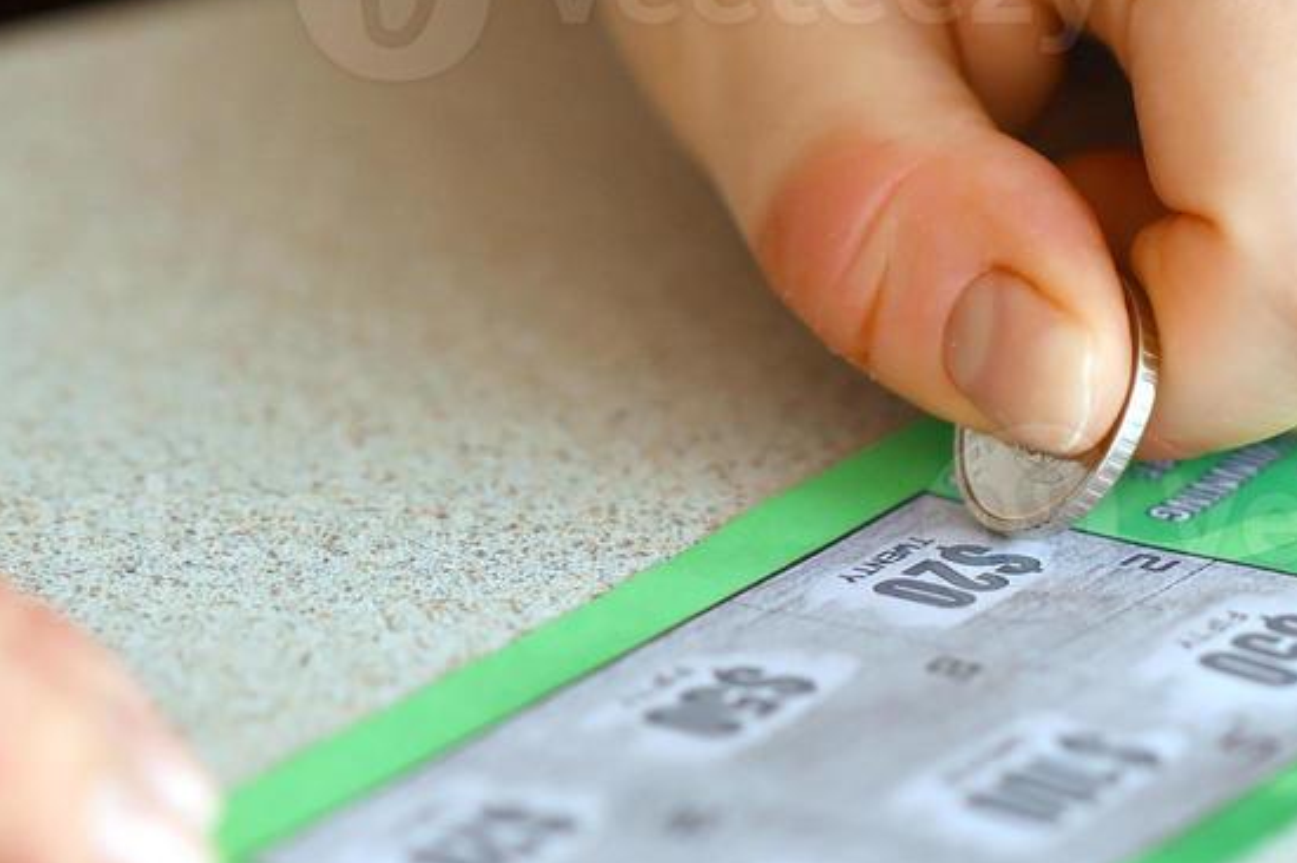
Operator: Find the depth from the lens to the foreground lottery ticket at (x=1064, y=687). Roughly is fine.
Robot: 34 centimeters
